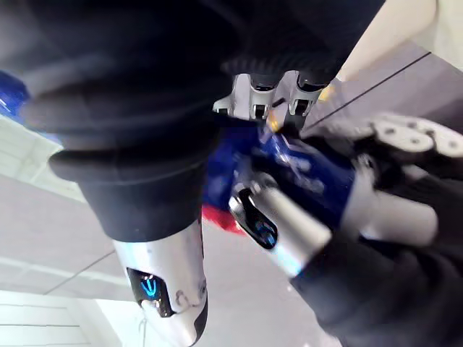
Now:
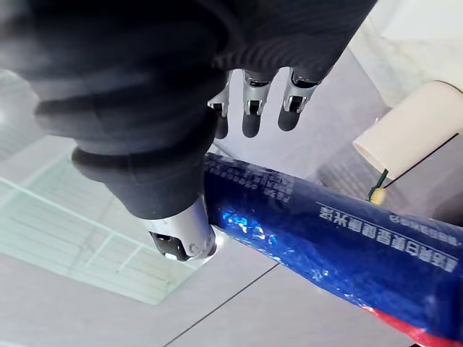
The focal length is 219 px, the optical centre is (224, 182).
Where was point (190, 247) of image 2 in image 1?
on the gripper
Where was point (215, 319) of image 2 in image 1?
hidden
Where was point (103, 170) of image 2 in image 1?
on the gripper
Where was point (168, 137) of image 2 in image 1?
on the gripper
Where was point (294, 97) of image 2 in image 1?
on the gripper
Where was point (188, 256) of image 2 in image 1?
on the gripper
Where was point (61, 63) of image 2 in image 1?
on the gripper
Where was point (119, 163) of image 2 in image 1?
on the gripper
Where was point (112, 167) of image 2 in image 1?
on the gripper
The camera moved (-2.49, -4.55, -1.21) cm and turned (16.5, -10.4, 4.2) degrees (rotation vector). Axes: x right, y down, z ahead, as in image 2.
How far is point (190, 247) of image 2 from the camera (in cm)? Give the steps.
Same point in image 1: it moves with the camera, so can't triangulate
Depth ≈ 9.8 cm
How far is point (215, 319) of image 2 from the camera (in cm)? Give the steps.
Same point in image 1: hidden, so can't triangulate
Depth ≈ 74.9 cm
